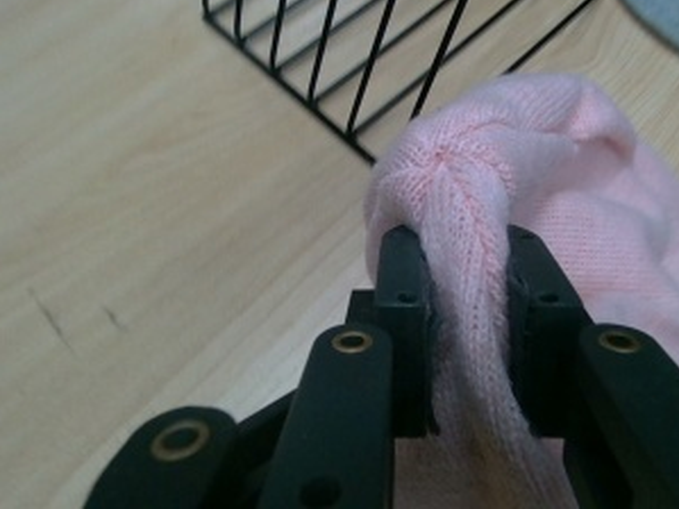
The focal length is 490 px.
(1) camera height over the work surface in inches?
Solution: 8.8 inches
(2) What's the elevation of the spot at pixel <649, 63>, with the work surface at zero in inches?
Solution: 0.0 inches
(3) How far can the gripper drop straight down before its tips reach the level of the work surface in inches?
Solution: 4.6 inches
